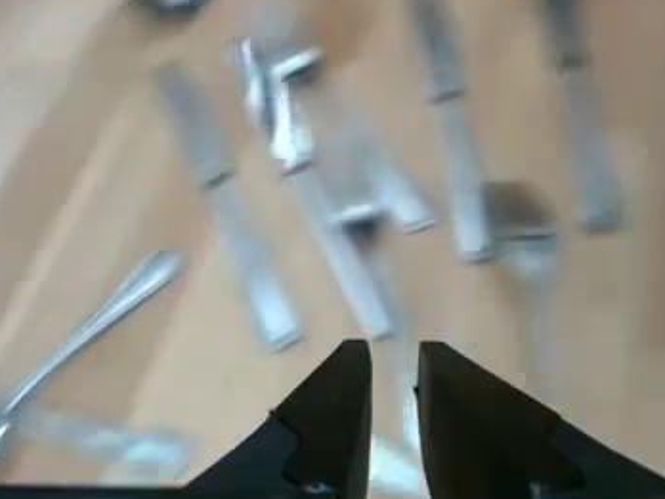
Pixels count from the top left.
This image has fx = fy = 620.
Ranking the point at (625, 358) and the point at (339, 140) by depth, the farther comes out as the point at (339, 140).
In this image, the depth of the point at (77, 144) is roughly 39.2 centimeters.
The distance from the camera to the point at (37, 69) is 42.1 centimeters.
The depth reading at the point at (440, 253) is 34.6 centimeters.
